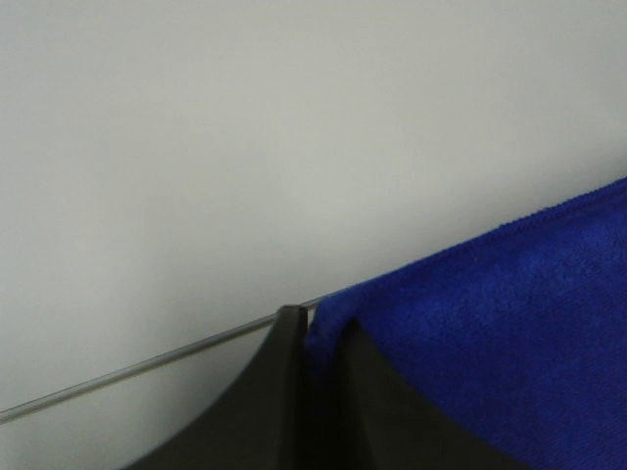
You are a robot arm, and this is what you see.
Relative to the camera, is the spot at pixel (306, 355) farther off than the spot at pixel (173, 122)?

no

Would you say the spot at pixel (428, 23) sits under 80cm away from the camera?

yes

From the camera, how far is the spot at pixel (146, 144)? Answer in a sentence.

The picture puts the spot at pixel (146, 144) at a depth of 23.1cm.

What distance is the spot at pixel (290, 380) from the camera at? Answer in a sentence.

In camera coordinates, the spot at pixel (290, 380) has a depth of 8.3cm.

